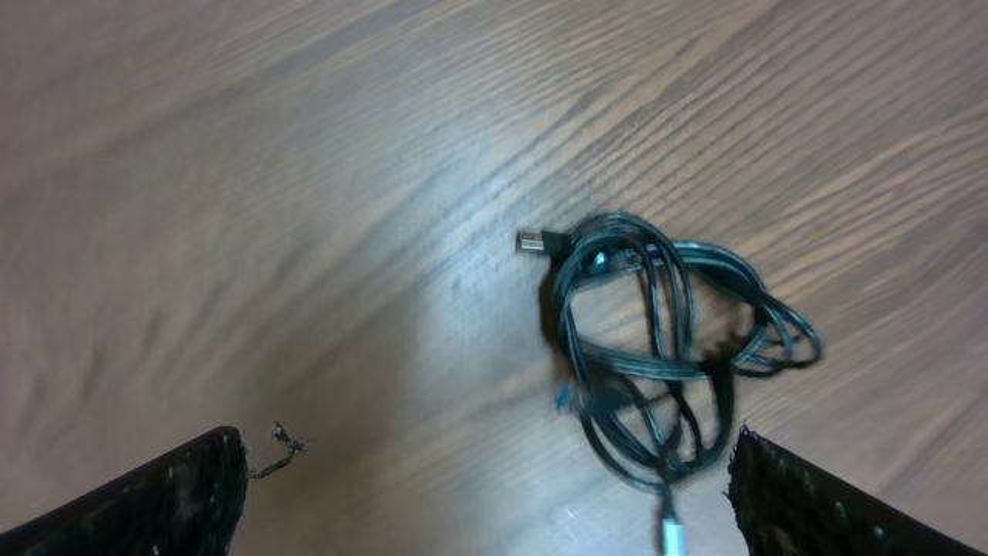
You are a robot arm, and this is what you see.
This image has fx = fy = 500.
- Which way, and how far, should the hand shift sideways to be centered on the black plug at x=536, y=243? A rough figure will do.
- right 1 inch
- Determine the axial distance between the fingertips and the black plug at x=536, y=243. A rough figure will do.
- about 8 inches
